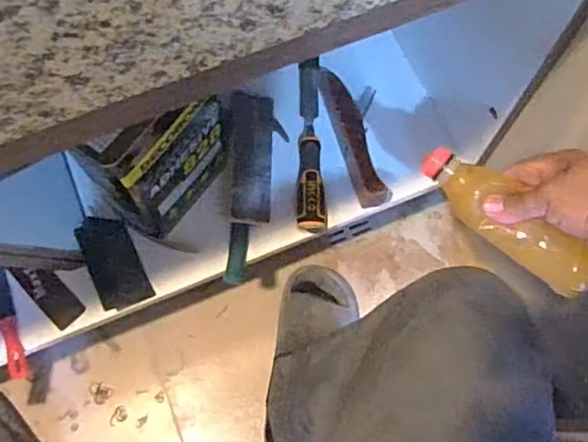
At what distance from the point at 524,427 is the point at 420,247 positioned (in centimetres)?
56.1

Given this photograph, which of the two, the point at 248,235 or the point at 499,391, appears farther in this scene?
the point at 248,235

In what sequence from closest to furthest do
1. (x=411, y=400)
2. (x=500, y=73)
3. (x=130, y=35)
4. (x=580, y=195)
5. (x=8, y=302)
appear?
1. (x=130, y=35)
2. (x=411, y=400)
3. (x=580, y=195)
4. (x=8, y=302)
5. (x=500, y=73)

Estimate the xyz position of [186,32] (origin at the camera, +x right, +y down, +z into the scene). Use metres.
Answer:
(-0.052, -0.091, 0.292)

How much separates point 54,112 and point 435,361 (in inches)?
11.79

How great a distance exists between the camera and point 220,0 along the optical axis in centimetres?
28.1

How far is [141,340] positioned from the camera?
929mm

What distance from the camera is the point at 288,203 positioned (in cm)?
81.0

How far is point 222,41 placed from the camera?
310 millimetres

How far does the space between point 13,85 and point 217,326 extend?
703mm

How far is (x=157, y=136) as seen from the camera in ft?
2.012

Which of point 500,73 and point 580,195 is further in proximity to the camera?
point 500,73

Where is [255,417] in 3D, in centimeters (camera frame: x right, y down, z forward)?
(-5.7, 29.1, 89.2)

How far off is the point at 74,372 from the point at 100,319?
0.198 metres

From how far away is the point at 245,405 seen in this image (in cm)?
89.7

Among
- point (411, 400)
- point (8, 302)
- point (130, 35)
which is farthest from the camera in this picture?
point (8, 302)

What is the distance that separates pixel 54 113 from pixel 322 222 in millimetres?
521

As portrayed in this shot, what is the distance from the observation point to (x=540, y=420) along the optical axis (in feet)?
1.456

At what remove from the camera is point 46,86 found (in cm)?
28.6

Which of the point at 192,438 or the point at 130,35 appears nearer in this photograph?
the point at 130,35

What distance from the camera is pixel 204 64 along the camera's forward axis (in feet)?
1.052

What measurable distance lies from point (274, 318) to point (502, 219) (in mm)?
482

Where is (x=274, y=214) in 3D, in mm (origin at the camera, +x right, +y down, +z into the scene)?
(-26, -9, 801)
